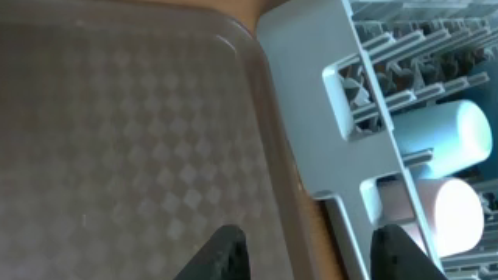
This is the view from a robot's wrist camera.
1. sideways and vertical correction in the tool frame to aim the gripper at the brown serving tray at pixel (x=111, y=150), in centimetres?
13.0 cm to the left / 11.7 cm down
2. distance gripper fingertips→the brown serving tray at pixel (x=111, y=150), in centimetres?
26.6 cm
